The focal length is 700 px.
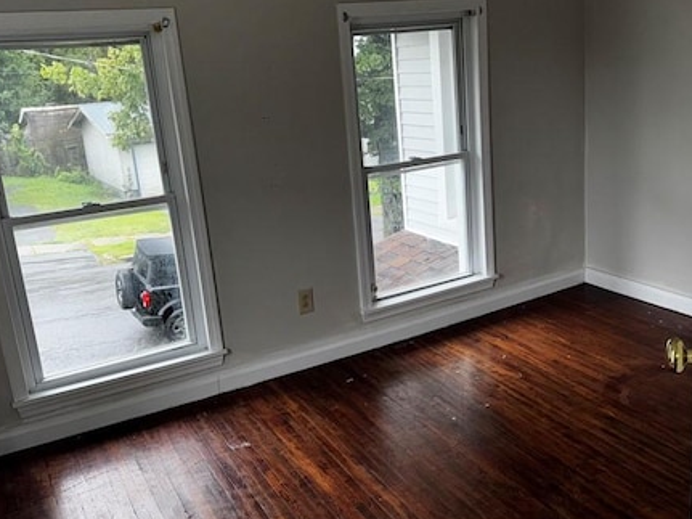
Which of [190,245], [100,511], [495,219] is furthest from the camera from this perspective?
[495,219]

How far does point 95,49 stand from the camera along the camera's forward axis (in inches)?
112

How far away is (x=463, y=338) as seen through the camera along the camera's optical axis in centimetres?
375

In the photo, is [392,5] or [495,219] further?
[495,219]

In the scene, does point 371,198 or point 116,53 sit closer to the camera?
point 116,53

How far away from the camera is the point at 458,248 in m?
3.94

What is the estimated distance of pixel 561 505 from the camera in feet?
7.73

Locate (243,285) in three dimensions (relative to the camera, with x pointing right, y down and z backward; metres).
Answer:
(-0.47, 0.12, -3.28)

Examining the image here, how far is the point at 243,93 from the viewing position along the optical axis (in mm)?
3079

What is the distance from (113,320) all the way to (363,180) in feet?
4.32

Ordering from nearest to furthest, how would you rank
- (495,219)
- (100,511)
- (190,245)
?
(100,511) → (190,245) → (495,219)

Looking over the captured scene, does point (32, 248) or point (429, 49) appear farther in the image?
point (429, 49)

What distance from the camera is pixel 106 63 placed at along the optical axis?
287cm

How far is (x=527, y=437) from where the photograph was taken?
2.77m

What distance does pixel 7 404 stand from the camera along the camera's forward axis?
2946 mm

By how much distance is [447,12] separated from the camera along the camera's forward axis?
3.45 metres

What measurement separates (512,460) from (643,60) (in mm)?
2270

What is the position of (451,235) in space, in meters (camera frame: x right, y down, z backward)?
(0.59, -0.14, -3.91)

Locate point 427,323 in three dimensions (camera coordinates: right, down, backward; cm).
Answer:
(45, 35, -383)

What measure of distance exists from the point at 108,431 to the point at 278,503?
3.25 ft

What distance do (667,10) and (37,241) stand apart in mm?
3128

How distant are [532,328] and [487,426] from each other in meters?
1.06

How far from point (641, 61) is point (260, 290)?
232 cm
